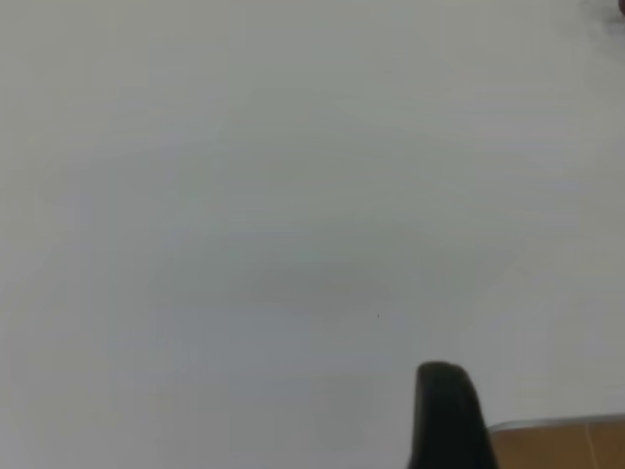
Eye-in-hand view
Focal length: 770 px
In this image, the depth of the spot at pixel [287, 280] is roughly 50.5 centimetres.
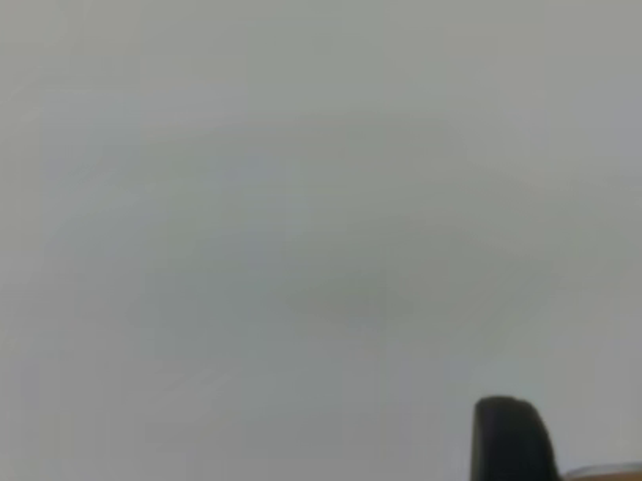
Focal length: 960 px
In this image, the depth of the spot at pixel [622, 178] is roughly 51.9 centimetres.
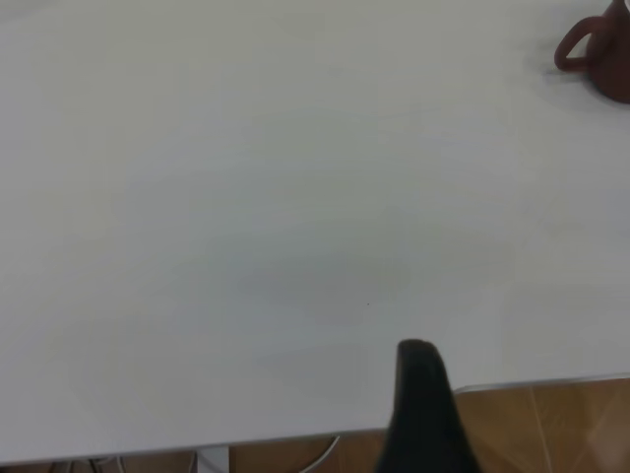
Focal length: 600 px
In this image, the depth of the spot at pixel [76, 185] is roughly 54.7 centimetres.
